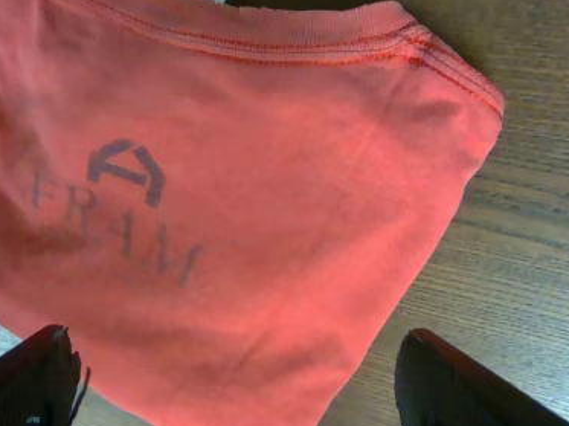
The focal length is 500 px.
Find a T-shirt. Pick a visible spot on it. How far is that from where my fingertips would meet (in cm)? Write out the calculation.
Where the fingertips would meet: pixel (234, 353), depth ~ 9.5 cm
T-shirt: pixel (217, 154), depth ~ 21.7 cm
Forward = object depth - fingertip depth = 21.7 - 9.5 = 12.2 cm
Right of the fingertips ~ -0.8 cm
Down from the fingertips ~ -4.2 cm
Distance = sqrt(forward**2 + right**2 + down**2) = sqrt(12.2**2 + (-0.8)**2 + (-4.2)**2) = 12.9 cm
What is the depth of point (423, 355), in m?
0.084
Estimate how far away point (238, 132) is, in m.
0.210
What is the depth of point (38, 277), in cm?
26.0
